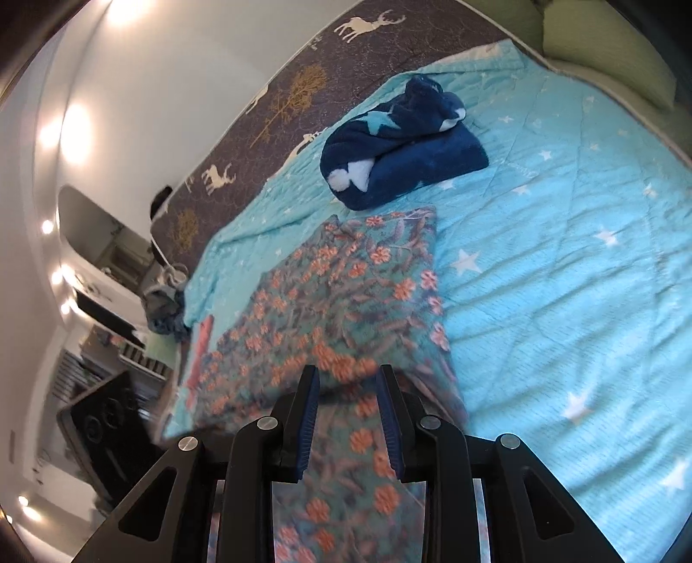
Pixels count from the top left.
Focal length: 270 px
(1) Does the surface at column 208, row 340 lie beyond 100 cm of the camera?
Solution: no
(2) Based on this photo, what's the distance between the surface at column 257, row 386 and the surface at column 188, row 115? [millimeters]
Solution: 1426 mm
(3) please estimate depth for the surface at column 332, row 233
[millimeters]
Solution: 342 mm
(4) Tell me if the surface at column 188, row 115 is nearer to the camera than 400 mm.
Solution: no
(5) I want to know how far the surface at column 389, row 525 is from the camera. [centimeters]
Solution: 11.2 cm
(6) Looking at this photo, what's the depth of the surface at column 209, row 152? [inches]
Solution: 41.7 in
